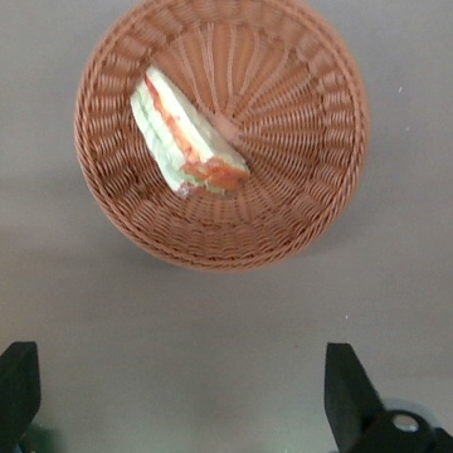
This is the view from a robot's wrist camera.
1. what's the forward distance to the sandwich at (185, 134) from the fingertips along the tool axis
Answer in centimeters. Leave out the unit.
28.8
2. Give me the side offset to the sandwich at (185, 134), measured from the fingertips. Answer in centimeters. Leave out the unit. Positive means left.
+1.9
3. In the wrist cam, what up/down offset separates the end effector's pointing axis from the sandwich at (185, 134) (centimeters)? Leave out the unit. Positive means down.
-5.9
